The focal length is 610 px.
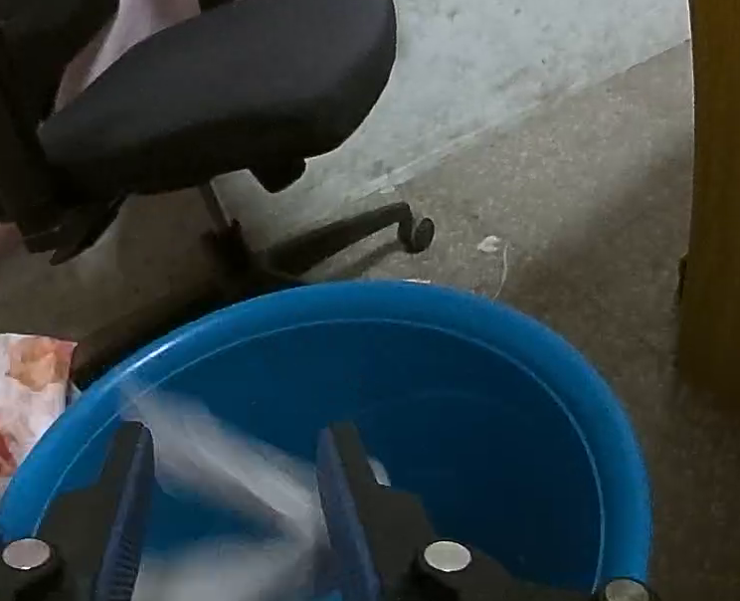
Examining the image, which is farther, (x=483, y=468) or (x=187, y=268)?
(x=187, y=268)

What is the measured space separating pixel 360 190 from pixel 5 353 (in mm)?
1008

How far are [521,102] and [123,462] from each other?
140.9 cm

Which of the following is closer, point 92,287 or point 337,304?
point 337,304

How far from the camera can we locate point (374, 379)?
32.2cm

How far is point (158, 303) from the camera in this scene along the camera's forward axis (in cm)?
107.9

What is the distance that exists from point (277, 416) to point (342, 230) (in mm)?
683

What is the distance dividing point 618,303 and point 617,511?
2.561ft

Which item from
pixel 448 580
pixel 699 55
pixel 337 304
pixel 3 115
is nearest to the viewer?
pixel 448 580

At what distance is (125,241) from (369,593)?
1.090 metres

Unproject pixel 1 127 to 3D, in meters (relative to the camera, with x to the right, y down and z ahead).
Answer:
(-0.285, -0.138, 0.404)

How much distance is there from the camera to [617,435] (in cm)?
21.5

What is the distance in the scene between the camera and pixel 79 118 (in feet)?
1.603

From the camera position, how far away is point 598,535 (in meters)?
0.196

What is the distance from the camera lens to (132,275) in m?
1.104

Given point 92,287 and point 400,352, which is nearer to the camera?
point 400,352

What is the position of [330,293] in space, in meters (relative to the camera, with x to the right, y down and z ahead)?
(-0.021, -0.004, 0.323)

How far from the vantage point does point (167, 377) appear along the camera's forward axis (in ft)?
1.001

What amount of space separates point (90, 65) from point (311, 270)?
50.1cm

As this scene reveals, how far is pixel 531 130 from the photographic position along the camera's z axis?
1.344m

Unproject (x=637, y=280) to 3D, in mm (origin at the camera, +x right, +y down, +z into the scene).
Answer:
(442, -29, 936)

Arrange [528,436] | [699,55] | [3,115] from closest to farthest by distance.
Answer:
[528,436] → [3,115] → [699,55]

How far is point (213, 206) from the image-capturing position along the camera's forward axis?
76.9 cm
